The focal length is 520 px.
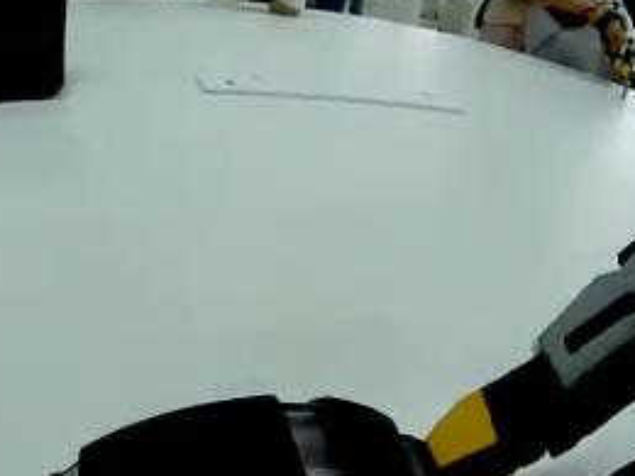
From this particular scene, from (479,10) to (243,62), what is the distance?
48.40 inches

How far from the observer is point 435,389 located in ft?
0.720

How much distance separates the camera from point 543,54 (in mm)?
1394

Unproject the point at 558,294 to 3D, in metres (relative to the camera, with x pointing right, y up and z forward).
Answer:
(0.156, -0.035, 0.307)

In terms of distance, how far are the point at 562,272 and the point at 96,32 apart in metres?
0.647

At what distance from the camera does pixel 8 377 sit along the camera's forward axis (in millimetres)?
173

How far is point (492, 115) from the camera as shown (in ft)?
2.064

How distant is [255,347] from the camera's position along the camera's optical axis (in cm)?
21.9

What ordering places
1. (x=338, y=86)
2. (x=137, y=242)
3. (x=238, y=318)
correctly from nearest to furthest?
(x=238, y=318) < (x=137, y=242) < (x=338, y=86)

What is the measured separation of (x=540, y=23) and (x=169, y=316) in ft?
4.984

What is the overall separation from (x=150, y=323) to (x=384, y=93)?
458mm

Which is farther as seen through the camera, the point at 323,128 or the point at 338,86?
the point at 338,86

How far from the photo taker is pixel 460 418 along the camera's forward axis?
15.2 centimetres

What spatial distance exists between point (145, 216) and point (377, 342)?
149 millimetres

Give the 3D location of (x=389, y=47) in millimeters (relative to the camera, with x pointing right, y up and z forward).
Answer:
(133, 339, 874)

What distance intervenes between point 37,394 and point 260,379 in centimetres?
9.0

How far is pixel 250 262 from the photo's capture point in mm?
269

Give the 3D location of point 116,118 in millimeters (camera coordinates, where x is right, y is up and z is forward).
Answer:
(-163, 100, 393)

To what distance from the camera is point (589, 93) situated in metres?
1.079

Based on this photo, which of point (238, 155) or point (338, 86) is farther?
point (338, 86)

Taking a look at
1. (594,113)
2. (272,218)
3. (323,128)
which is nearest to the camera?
(272,218)

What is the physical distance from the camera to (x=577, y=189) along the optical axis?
1.583 ft

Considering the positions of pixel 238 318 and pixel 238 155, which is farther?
pixel 238 155
